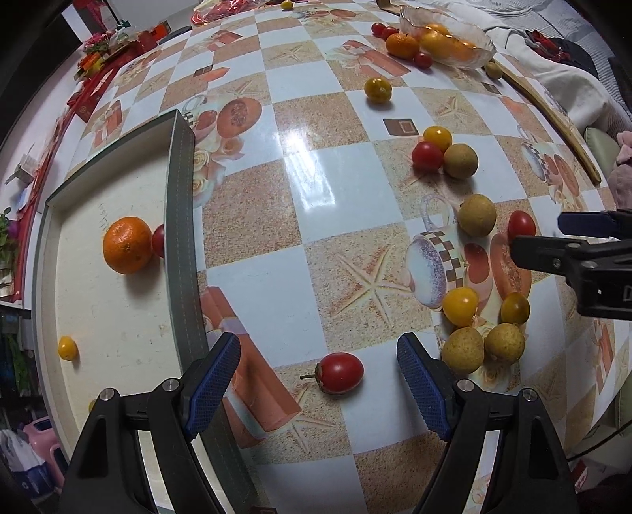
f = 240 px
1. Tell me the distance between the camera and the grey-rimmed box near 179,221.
around 13 cm
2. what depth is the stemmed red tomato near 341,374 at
around 11 cm
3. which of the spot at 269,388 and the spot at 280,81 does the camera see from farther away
the spot at 280,81
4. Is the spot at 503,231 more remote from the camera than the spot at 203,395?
yes
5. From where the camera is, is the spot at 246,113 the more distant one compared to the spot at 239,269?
yes
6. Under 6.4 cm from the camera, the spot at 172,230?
no
